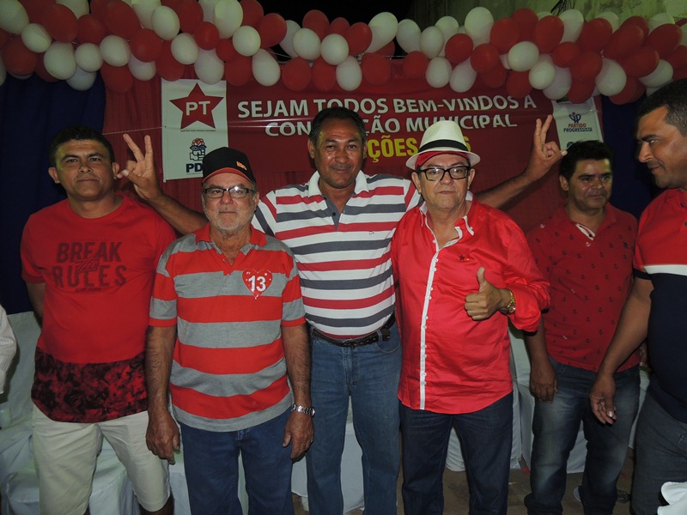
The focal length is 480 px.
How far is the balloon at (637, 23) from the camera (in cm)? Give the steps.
Endpoints: (621, 23), (648, 33)
True span: about 15.9 cm
Span in the image = sqrt((648 - 621)^2 + (33 - 23)^2) = 29 px
Distance from the camera = focal length * true span / span in the image = 480 * 15.9 / 29 = 263.2 cm
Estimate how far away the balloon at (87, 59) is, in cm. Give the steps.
Endpoints: (89, 43), (89, 72)
True span: about 17.0 cm
Span in the image = 72 - 43 = 29 px
Distance from the camera = focal length * true span / span in the image = 480 * 17.0 / 29 = 281.4 cm
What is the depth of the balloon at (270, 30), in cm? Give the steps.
Endpoints: (271, 13), (271, 47)
True span: about 18.3 cm
Span in the image = 47 - 13 = 34 px
Distance from the camera = focal length * true span / span in the image = 480 * 18.3 / 34 = 258.4 cm
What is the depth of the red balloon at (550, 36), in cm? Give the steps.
Endpoints: (548, 14), (548, 53)
True span: about 20.8 cm
Span in the image = 53 - 14 = 39 px
Distance from the camera = focal length * true span / span in the image = 480 * 20.8 / 39 = 256.0 cm
